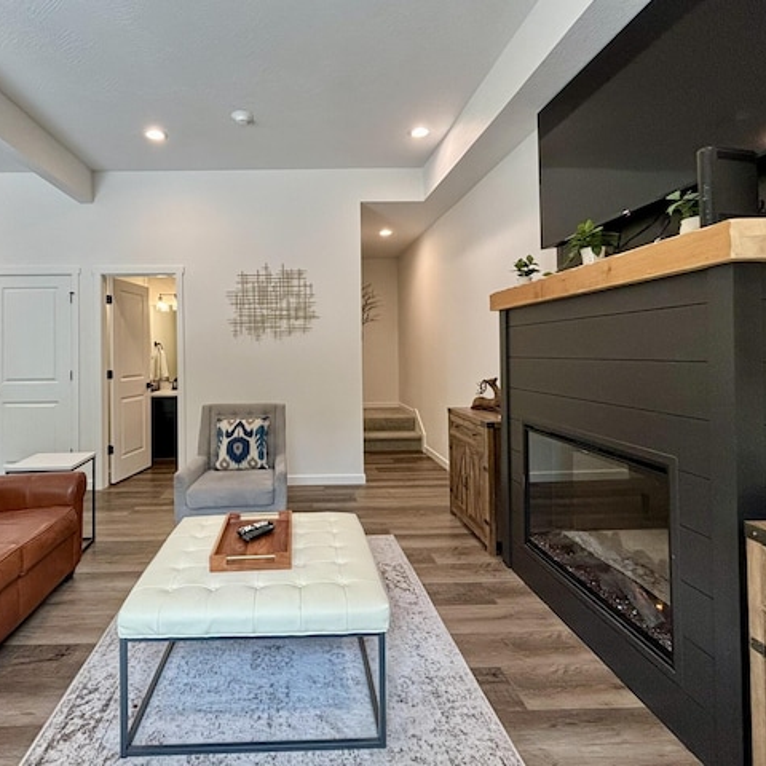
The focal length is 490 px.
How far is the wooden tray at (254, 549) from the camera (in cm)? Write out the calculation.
Edge pixels: (211, 550), (292, 550)
Actual size ~ 30.8 cm
Size in the image = 292 - 211 = 81 px
Depth = focal length * actual size / size in the image = 490 * 30.8 / 81 = 186.3 cm
